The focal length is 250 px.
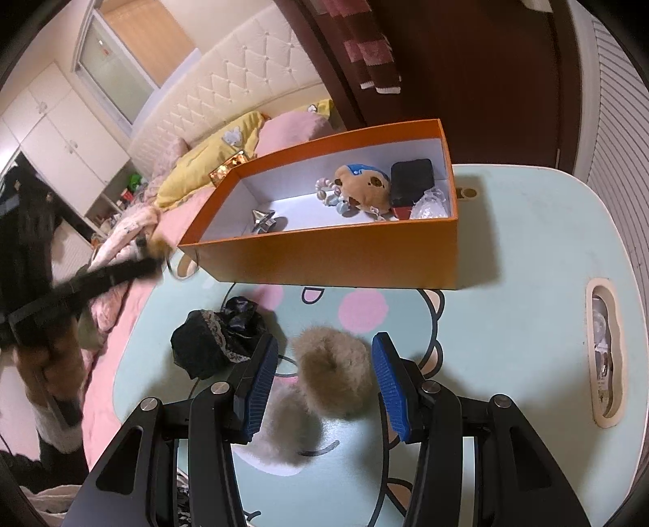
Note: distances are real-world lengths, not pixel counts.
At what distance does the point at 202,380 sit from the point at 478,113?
0.86 metres

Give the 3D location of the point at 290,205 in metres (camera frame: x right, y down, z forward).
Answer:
(-0.042, -0.085, 0.294)

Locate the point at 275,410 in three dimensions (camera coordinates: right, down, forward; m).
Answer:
(-0.029, 0.080, 0.133)

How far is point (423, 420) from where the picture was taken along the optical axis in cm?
6.2

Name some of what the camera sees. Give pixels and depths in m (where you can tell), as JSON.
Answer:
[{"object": "slot handle", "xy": [604, 353]}, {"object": "tan fluffy pom-pom", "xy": [335, 371], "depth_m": 0.129}, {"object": "black lace cloth", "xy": [215, 345]}, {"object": "dark door", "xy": [467, 81]}, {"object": "box", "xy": [337, 260], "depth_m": 0.167}, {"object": "mint cartoon-print table", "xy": [527, 324], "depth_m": 0.120}]

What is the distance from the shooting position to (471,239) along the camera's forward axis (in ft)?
0.57

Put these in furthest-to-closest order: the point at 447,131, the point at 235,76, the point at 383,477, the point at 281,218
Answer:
the point at 235,76 > the point at 447,131 > the point at 281,218 > the point at 383,477

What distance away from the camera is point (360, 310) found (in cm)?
18.0

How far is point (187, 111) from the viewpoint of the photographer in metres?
0.91

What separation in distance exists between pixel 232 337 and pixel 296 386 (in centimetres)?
5.9

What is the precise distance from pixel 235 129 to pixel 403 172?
79.0 centimetres

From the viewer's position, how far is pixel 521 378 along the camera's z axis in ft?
0.35

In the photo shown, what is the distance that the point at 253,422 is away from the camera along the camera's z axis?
0.242ft

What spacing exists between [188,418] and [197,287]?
0.830 feet

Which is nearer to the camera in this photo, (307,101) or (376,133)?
(376,133)

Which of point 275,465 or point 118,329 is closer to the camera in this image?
point 275,465

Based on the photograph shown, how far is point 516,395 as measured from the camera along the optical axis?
4.02 inches

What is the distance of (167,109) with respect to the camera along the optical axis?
92.0cm
